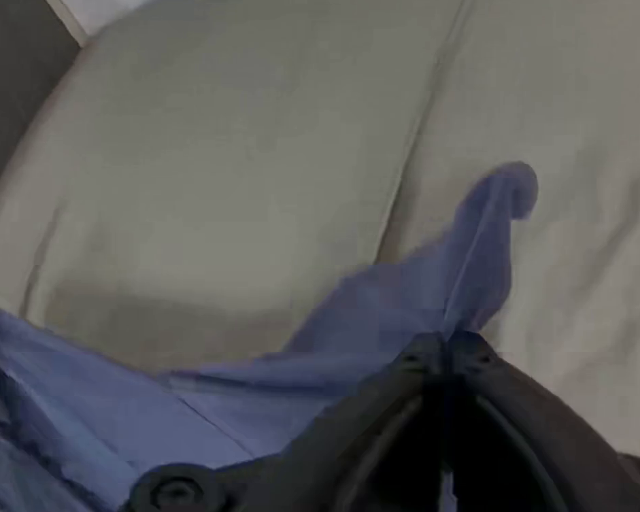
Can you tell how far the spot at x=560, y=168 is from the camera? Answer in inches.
Looks like 8.9 in.
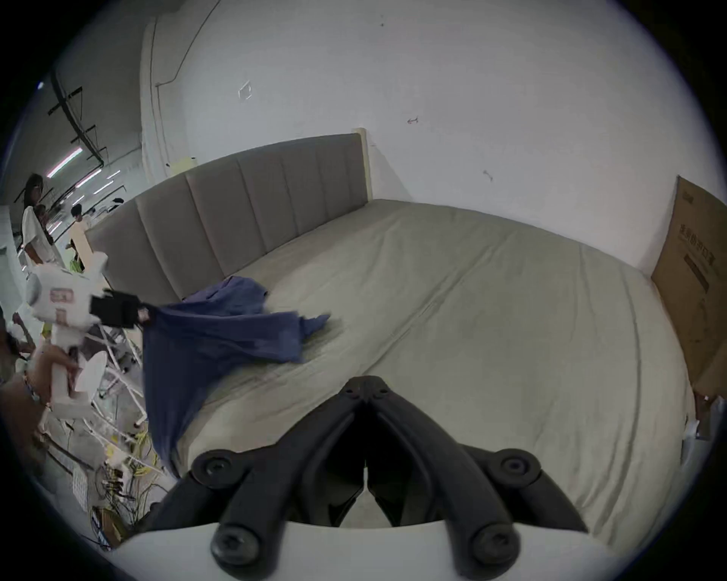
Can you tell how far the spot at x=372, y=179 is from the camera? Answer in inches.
Looks like 41.0 in.
